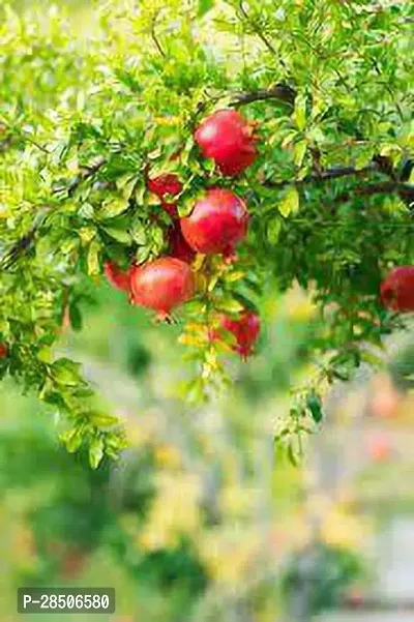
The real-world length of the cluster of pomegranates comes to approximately 0.3 meters.
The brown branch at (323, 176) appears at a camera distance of 2.9 meters.
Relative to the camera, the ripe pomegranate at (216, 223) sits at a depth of 2.7 meters.
